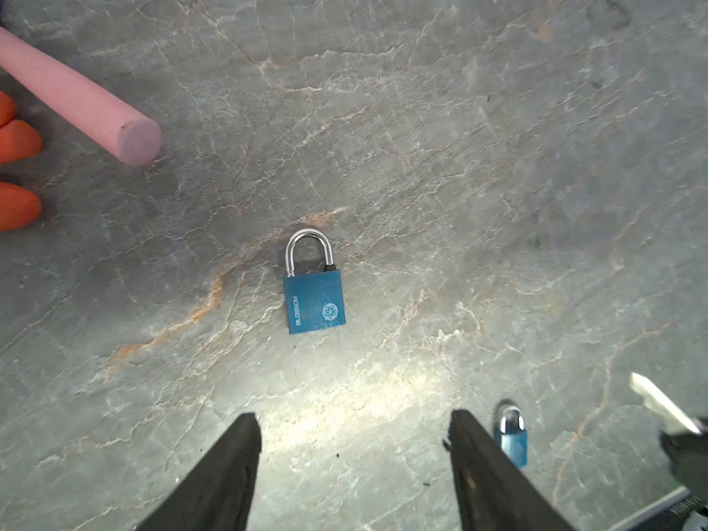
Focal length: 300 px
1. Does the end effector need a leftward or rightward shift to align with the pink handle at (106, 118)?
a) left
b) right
a)
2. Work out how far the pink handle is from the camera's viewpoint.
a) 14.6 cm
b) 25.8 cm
a)
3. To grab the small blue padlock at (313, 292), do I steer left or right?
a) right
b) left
b)
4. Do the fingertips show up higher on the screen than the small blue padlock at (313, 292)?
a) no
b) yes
a)
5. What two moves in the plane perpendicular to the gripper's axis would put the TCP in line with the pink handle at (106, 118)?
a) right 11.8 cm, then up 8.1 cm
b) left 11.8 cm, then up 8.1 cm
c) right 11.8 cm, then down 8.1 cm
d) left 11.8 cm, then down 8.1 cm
b)
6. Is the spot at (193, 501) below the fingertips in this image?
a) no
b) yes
b)
